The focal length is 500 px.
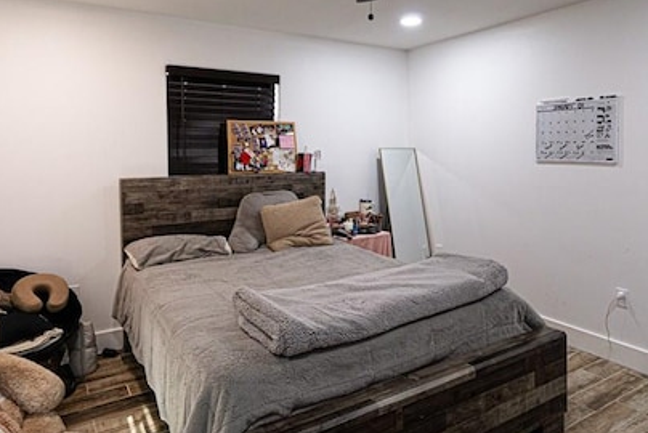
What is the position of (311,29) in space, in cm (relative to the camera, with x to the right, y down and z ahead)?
(-9, -150, 403)

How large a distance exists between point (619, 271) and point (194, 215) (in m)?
2.98

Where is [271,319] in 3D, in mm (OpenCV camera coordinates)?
(-182, 373, 1848)

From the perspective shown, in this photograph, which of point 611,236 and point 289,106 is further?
point 289,106

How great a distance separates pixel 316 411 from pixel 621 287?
2.44 metres

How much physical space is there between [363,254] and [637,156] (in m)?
1.84

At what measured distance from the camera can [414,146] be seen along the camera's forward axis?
15.9ft

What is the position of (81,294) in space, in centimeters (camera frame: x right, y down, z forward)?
(-164, 53, 360)

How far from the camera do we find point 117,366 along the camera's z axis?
3.40 m

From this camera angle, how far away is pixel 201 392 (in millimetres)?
1722

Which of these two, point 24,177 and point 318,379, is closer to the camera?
point 318,379

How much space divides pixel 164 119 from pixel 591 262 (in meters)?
3.18

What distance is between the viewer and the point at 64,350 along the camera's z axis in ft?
10.1

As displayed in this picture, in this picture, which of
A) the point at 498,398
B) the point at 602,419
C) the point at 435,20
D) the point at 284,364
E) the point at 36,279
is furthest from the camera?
the point at 435,20

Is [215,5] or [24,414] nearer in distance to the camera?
[24,414]

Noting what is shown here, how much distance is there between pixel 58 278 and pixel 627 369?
3597 mm

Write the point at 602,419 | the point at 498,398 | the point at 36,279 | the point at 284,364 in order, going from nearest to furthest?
the point at 284,364
the point at 498,398
the point at 602,419
the point at 36,279

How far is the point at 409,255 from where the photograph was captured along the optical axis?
4.74m

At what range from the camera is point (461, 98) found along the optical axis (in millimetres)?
4270

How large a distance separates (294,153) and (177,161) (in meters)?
0.93

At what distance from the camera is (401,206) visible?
15.5 feet

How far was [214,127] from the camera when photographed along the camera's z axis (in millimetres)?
3977

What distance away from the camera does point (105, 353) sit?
3.57 metres
